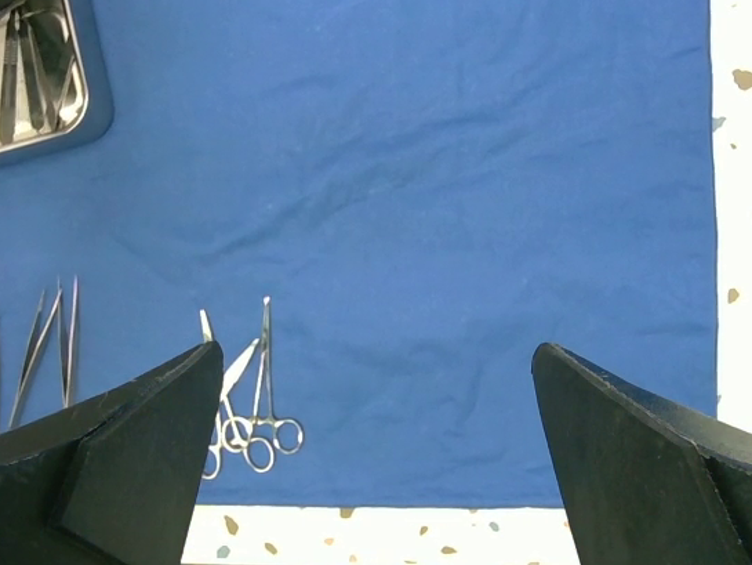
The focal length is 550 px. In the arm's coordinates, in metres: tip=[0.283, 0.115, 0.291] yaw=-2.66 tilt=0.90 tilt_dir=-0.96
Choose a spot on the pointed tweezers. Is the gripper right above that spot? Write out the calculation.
Pointed tweezers: at (68, 352)
Going straight down, the gripper lands at: (435, 319)
Gap right in the image ≈ -0.314 m
Gap up in the image ≈ -0.032 m
Image right, in the arm's axes = (cos(yaw), sin(yaw)) = (cos(-2.66), sin(-2.66)) = (-0.886, -0.463)
Image up, in the arm's axes = (-sin(yaw), cos(yaw)) = (0.463, -0.886)
Move = gap right × image right + gap up × image up = -0.314 × (-0.886, -0.463) + (-0.032) × (0.463, -0.886) = (0.263, 0.174) m
Goal = tip + move = (0.283, 0.115) + (0.263, 0.174) = (0.546, 0.289) m
Length of the move = √(0.263² + 0.174²) = 0.315 m
Lined up (within 0.02 m)? 0.315 ≥ 0.02, so no
